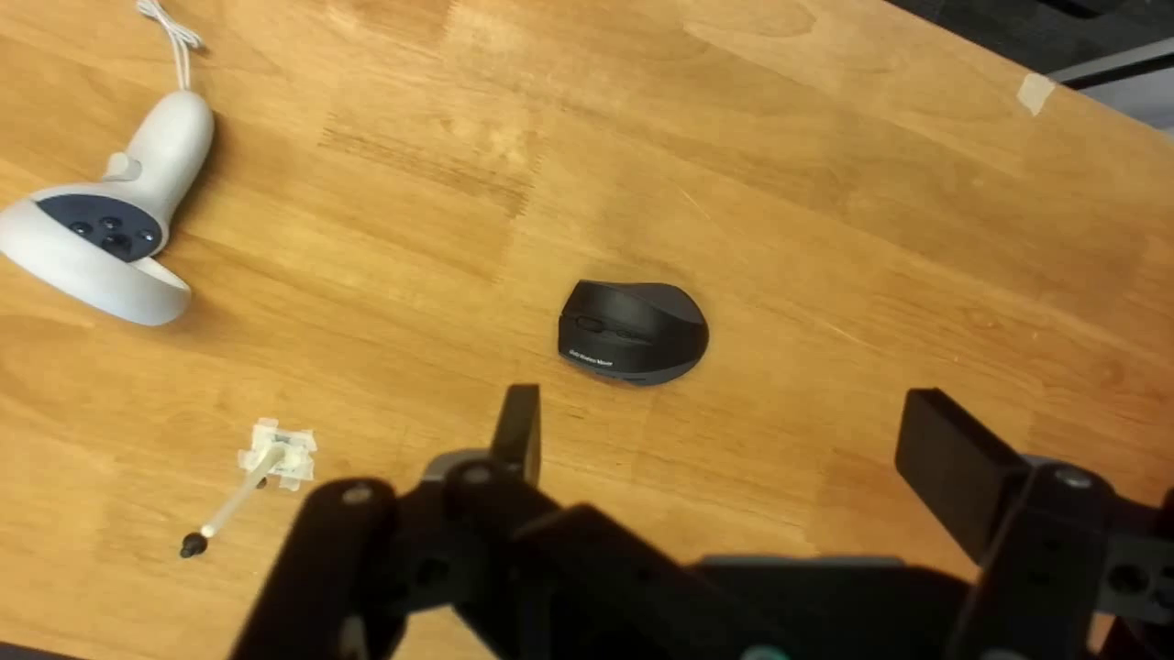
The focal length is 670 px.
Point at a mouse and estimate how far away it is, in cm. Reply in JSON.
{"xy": [633, 334], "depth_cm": 43.4}
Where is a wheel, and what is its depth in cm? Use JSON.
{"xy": [589, 324], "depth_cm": 43.6}
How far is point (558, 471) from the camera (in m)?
0.481
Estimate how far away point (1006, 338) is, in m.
0.510
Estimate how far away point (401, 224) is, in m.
0.441
